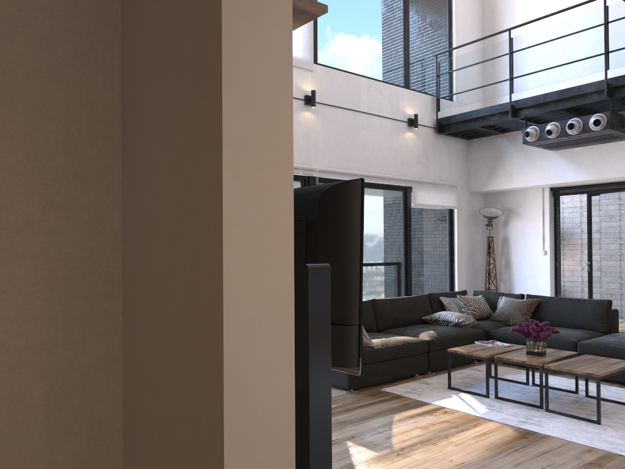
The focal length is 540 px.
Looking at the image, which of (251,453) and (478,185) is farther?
(478,185)

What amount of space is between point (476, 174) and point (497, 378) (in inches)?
156

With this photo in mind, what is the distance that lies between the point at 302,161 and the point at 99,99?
4881mm

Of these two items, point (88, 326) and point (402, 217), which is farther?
point (402, 217)

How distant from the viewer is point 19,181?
965 millimetres

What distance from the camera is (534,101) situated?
6.27 meters

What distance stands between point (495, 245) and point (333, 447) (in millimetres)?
5347

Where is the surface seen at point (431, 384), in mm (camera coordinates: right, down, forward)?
(1084, 1285, 4915)

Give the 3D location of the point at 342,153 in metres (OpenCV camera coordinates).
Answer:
(0.35, -1.03, 6.27)

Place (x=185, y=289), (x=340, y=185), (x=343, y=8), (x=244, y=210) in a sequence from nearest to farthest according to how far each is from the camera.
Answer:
(x=244, y=210) → (x=185, y=289) → (x=340, y=185) → (x=343, y=8)

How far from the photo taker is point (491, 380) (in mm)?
5060

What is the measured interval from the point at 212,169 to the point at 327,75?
5.64m

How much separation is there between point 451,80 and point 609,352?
12.9ft

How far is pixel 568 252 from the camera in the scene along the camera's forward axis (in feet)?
33.8

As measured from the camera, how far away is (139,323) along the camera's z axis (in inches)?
39.8

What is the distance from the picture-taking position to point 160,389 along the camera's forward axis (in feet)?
3.07

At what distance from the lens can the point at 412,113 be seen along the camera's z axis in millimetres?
7056

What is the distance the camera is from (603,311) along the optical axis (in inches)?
223

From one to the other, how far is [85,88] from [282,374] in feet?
2.19

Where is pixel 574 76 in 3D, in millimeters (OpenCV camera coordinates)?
(2856, -1814, 5909)

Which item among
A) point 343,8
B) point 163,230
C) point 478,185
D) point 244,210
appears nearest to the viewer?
point 244,210

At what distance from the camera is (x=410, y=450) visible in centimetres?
333

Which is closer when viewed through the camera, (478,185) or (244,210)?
(244,210)
